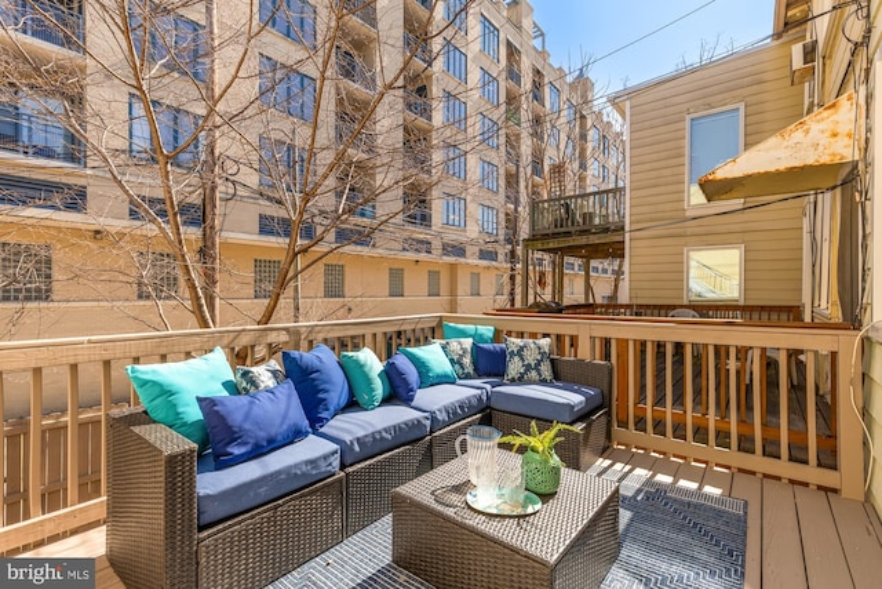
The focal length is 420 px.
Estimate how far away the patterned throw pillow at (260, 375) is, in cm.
246.5
